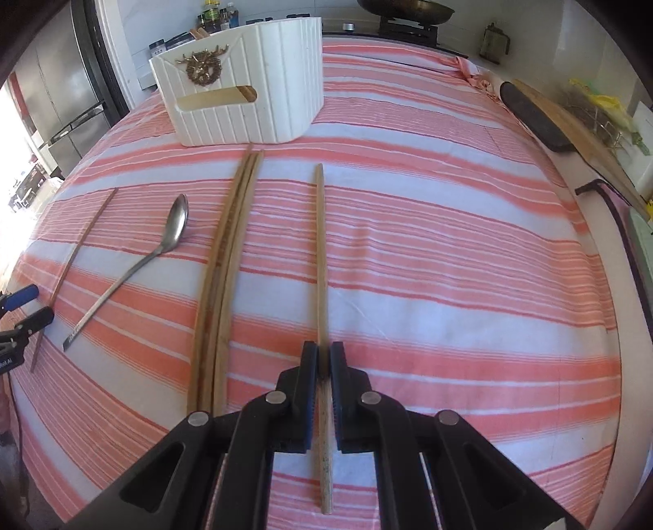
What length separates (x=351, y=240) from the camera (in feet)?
0.52

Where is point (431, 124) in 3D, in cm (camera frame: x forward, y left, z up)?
(23.1, -12.8, 18.4)

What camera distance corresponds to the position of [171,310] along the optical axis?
5.42 inches

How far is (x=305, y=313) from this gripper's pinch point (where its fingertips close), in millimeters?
23

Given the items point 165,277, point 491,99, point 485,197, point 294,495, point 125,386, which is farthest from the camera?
point 491,99

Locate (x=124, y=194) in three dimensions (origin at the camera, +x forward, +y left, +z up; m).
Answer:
(0.201, 0.218, 0.097)

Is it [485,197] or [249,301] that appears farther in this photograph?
[485,197]

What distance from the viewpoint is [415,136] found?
21.6 centimetres

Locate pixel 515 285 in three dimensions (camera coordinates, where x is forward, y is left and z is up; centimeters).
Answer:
(13.8, -13.5, -0.3)

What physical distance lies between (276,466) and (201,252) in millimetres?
139

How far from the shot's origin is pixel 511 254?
149 mm

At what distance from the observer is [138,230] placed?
17.3 cm

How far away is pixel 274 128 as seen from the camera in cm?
19.8

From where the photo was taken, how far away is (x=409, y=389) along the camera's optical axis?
115mm

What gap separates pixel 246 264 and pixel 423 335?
0.370ft

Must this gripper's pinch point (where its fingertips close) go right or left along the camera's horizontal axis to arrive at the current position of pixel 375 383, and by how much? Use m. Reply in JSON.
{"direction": "right", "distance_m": 0.026}

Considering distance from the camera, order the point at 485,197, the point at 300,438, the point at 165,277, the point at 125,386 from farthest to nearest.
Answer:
1. the point at 485,197
2. the point at 165,277
3. the point at 125,386
4. the point at 300,438

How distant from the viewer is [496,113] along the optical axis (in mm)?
273

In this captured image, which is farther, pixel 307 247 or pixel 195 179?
pixel 195 179

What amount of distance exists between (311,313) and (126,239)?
177 millimetres

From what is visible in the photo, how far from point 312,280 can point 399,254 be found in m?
0.06

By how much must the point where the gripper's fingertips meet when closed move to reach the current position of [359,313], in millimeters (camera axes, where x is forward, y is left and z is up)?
(7, -19, 19)

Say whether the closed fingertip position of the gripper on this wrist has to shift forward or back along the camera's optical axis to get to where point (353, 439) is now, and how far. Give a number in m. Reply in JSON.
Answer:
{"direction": "back", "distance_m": 0.065}

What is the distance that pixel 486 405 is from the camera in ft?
0.35

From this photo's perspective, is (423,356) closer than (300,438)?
No

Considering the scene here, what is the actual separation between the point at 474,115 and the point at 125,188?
46.8 centimetres

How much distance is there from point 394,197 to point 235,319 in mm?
139
